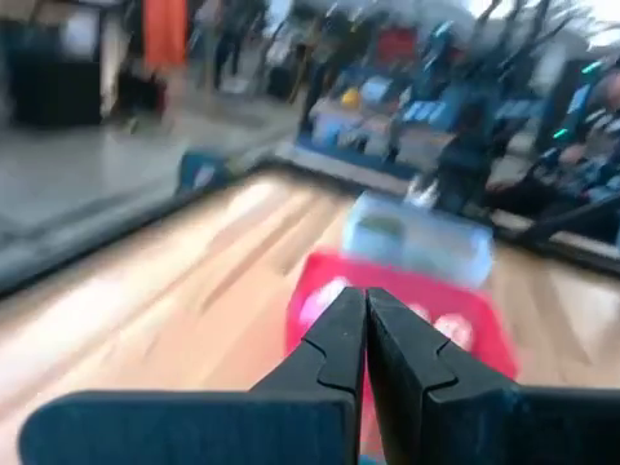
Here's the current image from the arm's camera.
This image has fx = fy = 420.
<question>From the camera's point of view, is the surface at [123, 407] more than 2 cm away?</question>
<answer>yes</answer>
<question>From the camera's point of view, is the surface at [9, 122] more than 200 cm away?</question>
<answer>yes</answer>
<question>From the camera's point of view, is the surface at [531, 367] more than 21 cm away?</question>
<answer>yes</answer>
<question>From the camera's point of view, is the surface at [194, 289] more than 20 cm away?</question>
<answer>yes</answer>
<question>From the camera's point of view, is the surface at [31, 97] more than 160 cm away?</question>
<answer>yes</answer>
